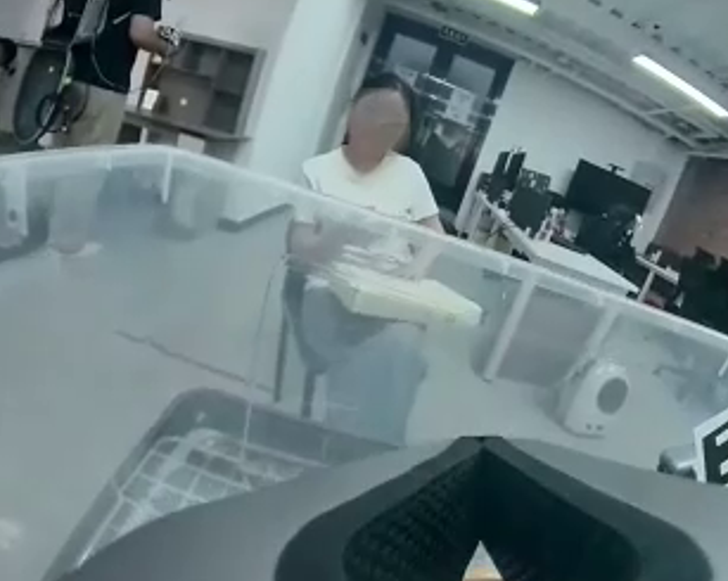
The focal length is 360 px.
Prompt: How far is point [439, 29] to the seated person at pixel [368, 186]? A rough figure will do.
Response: Around 4.0 m

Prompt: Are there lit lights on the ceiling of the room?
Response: Yes, there are.

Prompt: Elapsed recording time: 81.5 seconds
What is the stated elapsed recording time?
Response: 81.5 seconds

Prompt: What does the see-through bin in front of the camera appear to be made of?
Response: It appears to be made of translucent plastic.

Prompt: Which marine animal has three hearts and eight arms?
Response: The octopus

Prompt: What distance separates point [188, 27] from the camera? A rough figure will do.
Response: Around 2.3 m

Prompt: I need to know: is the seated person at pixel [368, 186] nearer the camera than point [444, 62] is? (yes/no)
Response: Yes

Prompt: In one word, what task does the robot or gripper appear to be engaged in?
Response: Unclear

